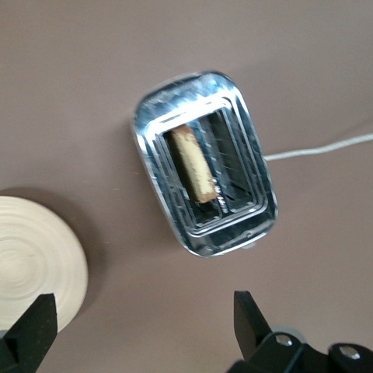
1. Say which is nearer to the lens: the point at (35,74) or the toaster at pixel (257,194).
toaster at pixel (257,194)
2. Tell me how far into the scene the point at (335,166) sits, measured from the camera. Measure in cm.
63
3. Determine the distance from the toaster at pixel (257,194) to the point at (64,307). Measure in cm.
43
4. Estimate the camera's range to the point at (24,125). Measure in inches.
21
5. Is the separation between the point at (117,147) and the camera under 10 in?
No
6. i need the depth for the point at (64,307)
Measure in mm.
574
